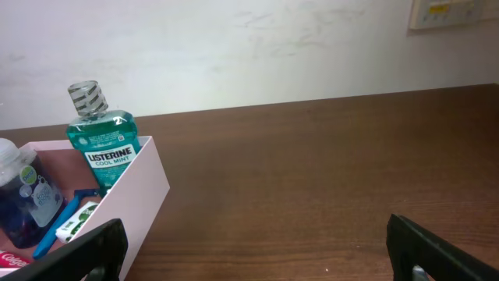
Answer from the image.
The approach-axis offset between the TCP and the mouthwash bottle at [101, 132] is 20.3 cm.
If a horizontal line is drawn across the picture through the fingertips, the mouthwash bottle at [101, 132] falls above it.
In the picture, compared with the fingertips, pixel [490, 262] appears lower.
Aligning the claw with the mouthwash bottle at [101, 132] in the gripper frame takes 17.4 cm to the left and 4.5 cm down.
